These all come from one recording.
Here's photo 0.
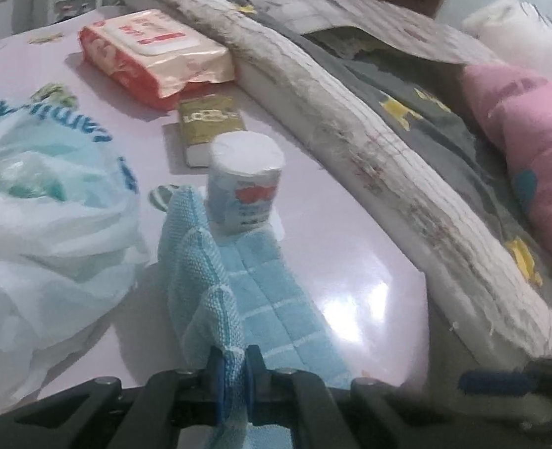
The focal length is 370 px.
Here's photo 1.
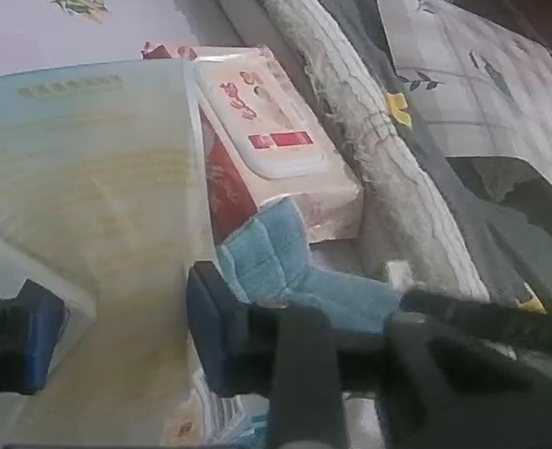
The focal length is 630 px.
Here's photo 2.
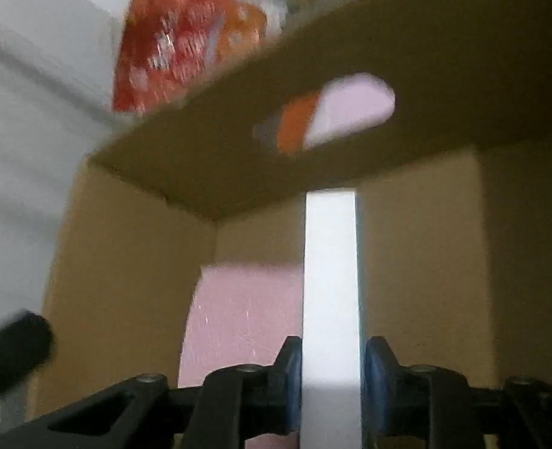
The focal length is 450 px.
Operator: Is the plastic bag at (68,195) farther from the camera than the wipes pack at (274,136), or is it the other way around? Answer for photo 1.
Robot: The wipes pack.
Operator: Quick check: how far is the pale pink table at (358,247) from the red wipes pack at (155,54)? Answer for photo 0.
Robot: Approximately 0.269 metres.
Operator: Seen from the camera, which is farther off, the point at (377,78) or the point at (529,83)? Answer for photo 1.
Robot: The point at (529,83).
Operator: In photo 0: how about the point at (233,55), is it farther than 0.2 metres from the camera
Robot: Yep.
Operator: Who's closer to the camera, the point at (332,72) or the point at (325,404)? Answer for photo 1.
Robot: The point at (325,404).
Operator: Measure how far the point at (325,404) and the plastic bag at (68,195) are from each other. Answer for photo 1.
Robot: Approximately 0.078 metres.
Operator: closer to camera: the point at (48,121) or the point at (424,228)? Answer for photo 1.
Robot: The point at (48,121).
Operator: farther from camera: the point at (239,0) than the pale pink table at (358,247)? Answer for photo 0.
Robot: Yep.
